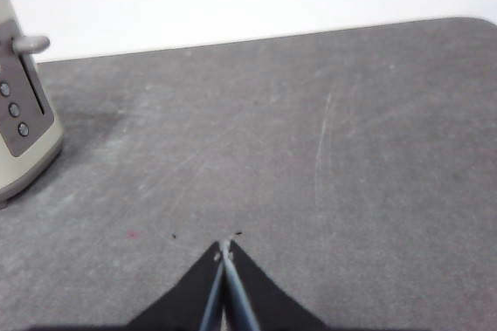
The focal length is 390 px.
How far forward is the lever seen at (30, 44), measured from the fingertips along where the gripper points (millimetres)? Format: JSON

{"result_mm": 276}

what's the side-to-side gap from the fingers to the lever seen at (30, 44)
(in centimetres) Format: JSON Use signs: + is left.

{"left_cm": 17.8}

